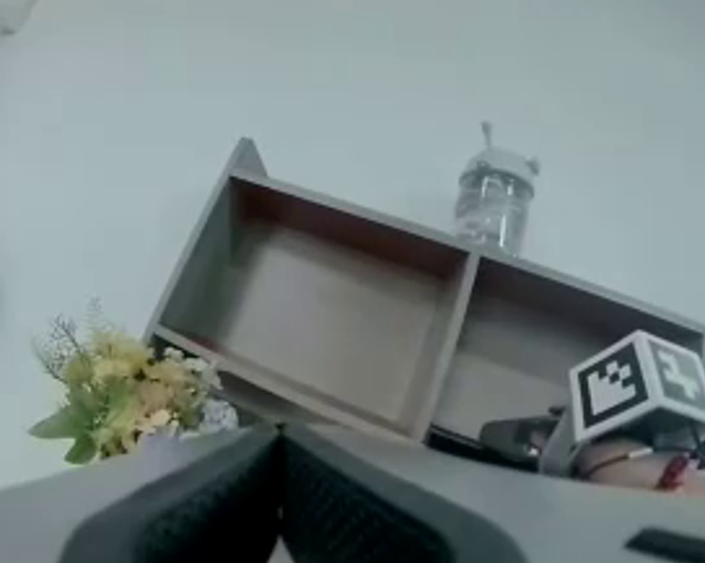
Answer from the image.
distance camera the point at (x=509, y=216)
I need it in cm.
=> 47.3 centimeters
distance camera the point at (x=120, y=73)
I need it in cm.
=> 66.5 centimeters
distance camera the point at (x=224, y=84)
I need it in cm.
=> 65.0 centimeters
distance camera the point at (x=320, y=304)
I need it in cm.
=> 54.6 centimeters
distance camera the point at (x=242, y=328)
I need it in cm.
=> 53.7 centimeters
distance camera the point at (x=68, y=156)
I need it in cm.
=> 61.8 centimeters
